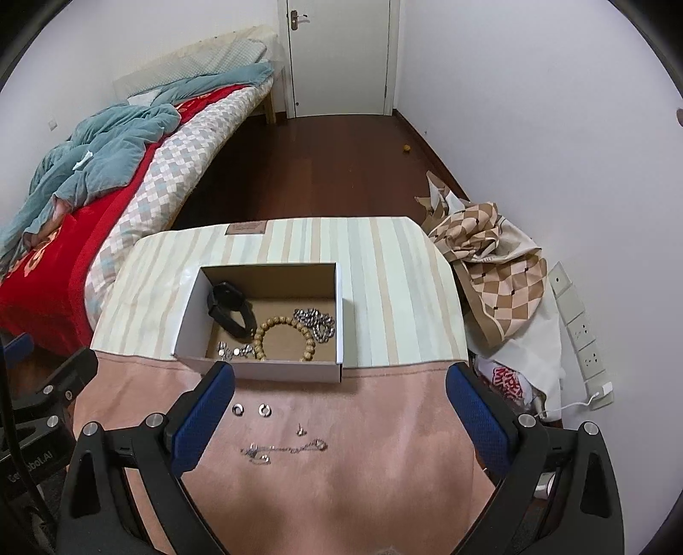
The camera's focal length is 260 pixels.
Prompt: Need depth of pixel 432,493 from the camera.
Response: It's about 0.205 meters away.

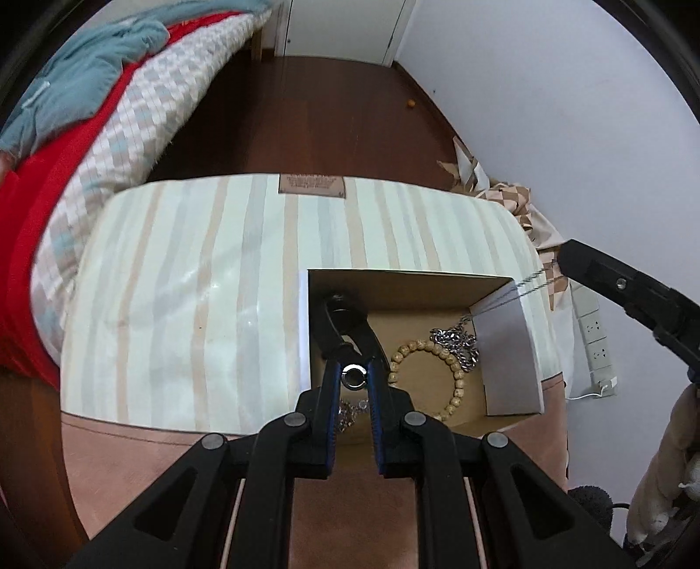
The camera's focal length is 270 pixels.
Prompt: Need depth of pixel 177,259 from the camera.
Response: It's about 0.209 meters away.

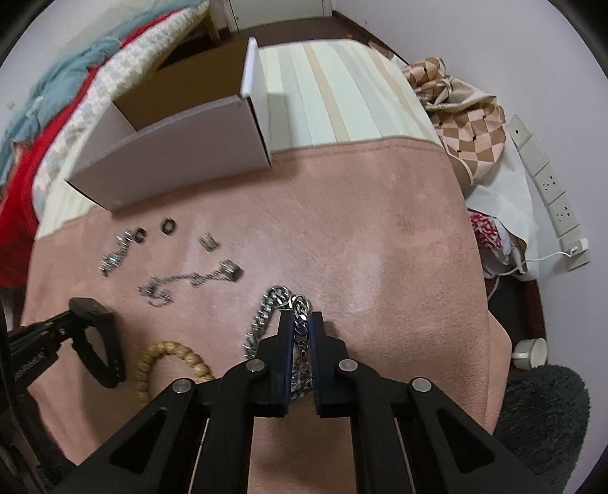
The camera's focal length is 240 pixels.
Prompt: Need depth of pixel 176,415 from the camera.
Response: It's about 0.046 meters away.

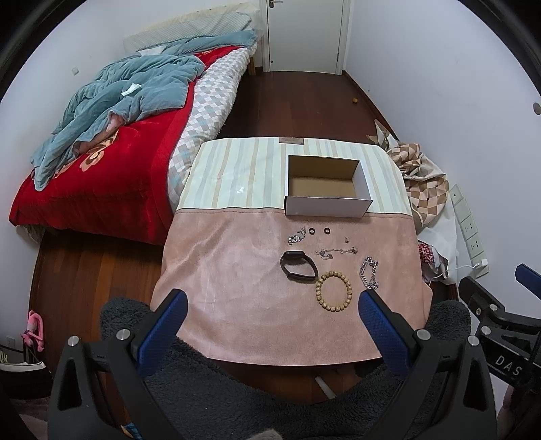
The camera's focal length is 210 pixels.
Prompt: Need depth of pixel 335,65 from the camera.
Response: It's about 1.755 meters away.

